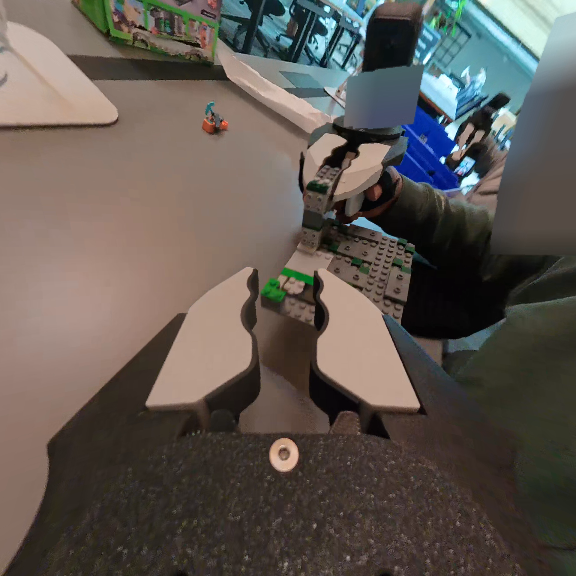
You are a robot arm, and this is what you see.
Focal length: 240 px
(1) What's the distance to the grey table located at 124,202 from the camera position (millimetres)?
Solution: approx. 226 mm
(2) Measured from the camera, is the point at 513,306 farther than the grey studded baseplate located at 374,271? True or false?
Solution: true
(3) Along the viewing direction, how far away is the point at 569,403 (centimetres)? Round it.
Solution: approx. 17 cm
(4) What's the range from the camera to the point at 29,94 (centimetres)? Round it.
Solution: approx. 23 cm
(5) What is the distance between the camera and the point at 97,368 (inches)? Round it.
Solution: approx. 6 in
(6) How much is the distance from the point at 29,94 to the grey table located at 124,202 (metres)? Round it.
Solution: approx. 0.14 m
